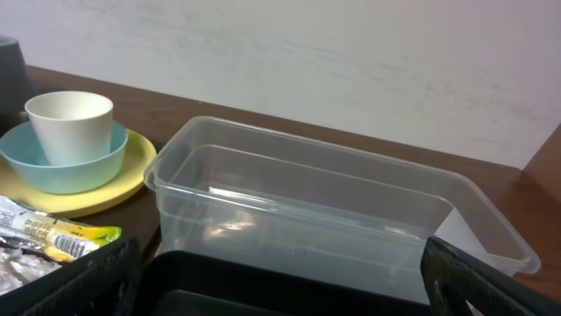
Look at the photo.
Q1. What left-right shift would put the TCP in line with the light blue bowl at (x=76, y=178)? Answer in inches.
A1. Left by 8.3in

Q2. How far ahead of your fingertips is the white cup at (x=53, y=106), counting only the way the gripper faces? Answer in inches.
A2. 8.7in

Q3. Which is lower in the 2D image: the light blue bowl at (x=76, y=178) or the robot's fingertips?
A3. The robot's fingertips

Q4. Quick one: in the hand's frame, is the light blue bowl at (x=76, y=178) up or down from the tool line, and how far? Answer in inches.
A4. Down by 2.8in

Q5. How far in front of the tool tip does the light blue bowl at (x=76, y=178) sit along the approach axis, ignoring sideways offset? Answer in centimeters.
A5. 18.5cm

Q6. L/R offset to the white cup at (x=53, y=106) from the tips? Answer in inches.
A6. Left by 9.5in

